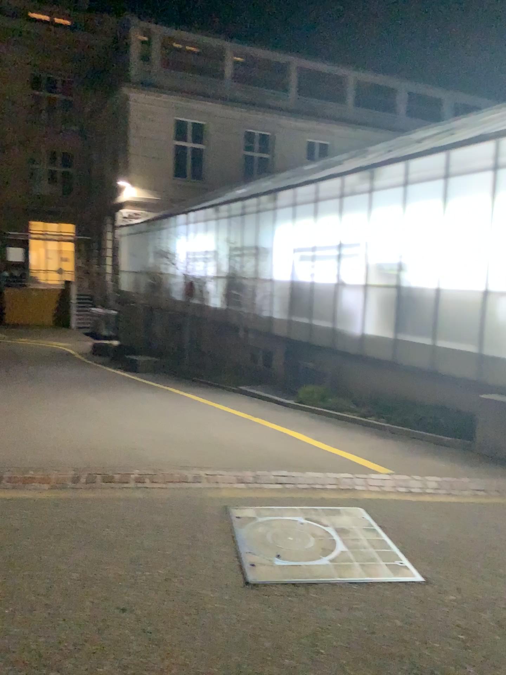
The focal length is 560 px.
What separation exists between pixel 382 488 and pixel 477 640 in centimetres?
204

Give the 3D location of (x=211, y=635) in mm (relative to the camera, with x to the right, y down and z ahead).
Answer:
(-200, 1486, 2723)

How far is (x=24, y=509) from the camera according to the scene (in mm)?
4012

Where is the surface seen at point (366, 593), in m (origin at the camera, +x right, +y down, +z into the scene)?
(0.65, 1.49, 3.17)

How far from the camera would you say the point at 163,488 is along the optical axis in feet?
14.9

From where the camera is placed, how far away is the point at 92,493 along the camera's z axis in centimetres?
435

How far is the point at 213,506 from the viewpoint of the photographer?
4.27m

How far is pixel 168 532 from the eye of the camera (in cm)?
379

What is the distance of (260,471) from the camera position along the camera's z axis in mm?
4977

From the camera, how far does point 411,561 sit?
3.59 metres

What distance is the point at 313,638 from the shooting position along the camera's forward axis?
275 cm

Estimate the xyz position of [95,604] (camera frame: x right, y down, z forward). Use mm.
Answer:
(-822, 1432, 2928)

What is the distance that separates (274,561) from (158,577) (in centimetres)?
72

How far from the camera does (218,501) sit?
438 cm
